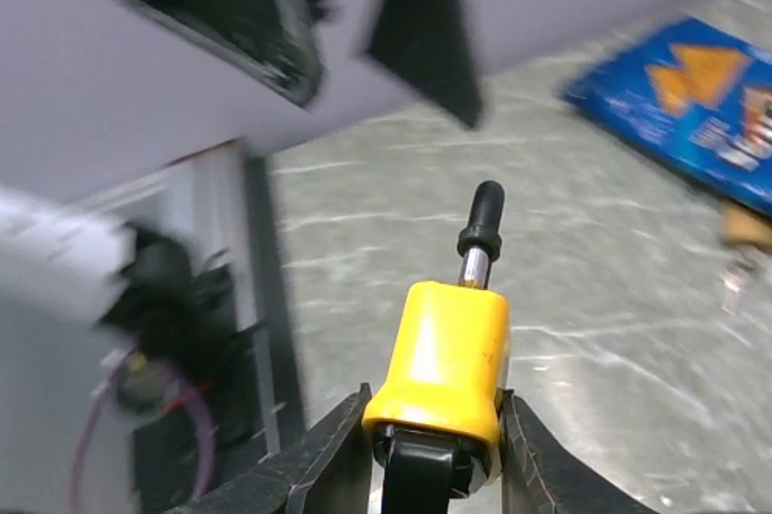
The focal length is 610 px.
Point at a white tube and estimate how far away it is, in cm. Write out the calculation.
Location: (53, 257)
Edge pixels: (18, 298), (46, 201)
Size in pixels = sqrt((46 - 18)^2 + (298 - 201)^2) = 101 px
True size ≈ 7.3 cm
Distance from the camera = focal length * true size / size in pixels = 610 * 7.3 / 101 = 44.1 cm
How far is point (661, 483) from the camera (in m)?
0.446
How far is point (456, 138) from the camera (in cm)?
66.8
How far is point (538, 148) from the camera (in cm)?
63.5
